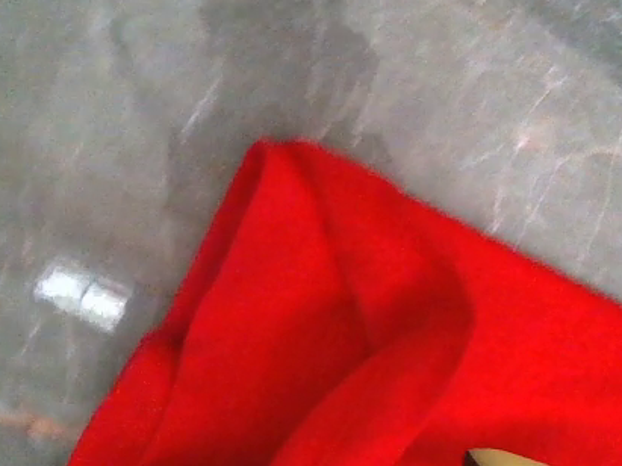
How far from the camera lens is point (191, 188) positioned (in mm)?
145

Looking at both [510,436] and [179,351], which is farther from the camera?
[510,436]

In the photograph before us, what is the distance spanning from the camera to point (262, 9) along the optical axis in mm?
134

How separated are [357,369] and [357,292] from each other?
18 mm

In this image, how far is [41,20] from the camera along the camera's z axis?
0.433ft

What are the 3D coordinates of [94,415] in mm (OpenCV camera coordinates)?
(-54, 46, 147)

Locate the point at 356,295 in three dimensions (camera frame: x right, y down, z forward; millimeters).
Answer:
(11, 15, 142)

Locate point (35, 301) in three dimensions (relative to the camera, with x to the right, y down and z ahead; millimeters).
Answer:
(-70, 18, 151)

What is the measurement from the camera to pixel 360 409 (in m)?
0.132

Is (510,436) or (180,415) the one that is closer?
(180,415)

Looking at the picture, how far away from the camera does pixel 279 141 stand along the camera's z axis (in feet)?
0.468

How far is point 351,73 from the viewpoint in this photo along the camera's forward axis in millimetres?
139

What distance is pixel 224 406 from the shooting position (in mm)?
145

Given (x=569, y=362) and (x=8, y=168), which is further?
(x=569, y=362)

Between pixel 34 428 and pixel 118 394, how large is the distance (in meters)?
0.039

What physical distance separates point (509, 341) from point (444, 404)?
0.025m

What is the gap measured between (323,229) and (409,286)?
2.4cm

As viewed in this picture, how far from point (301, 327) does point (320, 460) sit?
3.2 cm

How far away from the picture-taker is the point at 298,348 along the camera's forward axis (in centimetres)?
14.7

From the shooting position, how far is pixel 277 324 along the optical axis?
0.472 ft
